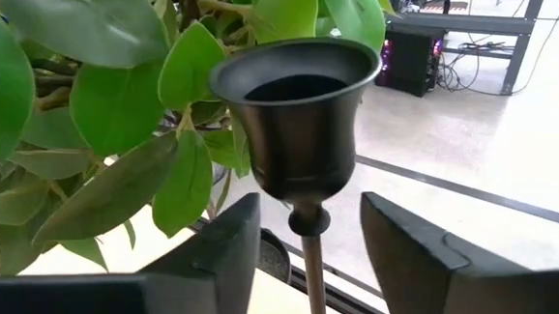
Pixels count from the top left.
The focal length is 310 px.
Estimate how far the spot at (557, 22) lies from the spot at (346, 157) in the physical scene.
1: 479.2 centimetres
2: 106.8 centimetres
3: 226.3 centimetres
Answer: 1
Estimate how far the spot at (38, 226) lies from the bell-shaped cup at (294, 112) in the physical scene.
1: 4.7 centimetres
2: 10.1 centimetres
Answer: 2
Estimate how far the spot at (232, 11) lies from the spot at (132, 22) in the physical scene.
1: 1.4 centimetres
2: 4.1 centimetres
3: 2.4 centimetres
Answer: 2
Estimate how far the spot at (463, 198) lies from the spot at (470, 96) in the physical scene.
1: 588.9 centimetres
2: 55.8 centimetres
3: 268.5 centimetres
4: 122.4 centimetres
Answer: 4
